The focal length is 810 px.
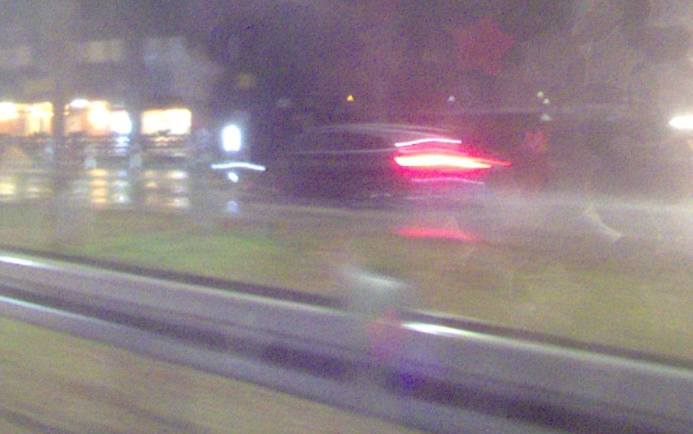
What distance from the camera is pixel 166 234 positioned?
9.23 meters

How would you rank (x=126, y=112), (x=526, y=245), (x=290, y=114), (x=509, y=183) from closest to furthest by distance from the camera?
(x=526, y=245) → (x=509, y=183) → (x=126, y=112) → (x=290, y=114)

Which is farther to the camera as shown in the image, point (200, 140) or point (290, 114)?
point (290, 114)

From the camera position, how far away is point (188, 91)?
36.1m

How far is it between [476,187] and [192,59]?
25386 mm

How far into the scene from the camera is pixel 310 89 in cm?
4447

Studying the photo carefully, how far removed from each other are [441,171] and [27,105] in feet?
129

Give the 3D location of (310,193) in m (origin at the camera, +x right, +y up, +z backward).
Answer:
(-0.65, 0.40, -14.44)

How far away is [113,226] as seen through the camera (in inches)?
394

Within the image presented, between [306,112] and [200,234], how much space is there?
35397 mm

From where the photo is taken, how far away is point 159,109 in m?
43.9

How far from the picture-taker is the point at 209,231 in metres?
9.44

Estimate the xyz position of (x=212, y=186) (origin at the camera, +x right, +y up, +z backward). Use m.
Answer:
(-2.94, 0.62, -17.46)

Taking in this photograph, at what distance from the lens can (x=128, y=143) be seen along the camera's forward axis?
1332 inches

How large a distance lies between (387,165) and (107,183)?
7847mm

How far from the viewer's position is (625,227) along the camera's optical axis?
37.4 feet

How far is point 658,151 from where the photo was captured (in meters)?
51.6

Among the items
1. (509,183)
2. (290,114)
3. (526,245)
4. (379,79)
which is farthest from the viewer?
(290,114)

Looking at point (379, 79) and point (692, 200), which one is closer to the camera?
point (692, 200)

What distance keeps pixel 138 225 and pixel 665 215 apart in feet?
25.1

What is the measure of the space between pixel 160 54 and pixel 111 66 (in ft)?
8.74

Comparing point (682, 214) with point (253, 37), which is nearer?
point (682, 214)

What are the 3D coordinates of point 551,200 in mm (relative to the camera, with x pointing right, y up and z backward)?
(3461, 309, -14453)
